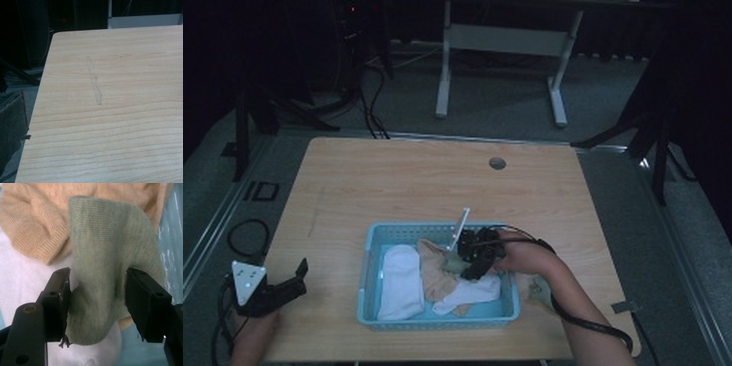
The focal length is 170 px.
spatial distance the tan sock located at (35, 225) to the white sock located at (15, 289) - 0.047 meters
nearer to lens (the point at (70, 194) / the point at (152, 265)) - The point at (152, 265)
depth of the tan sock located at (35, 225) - 0.111 meters
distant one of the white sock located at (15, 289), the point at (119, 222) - The white sock located at (15, 289)
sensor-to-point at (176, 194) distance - 0.132 meters
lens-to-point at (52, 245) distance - 0.107 meters
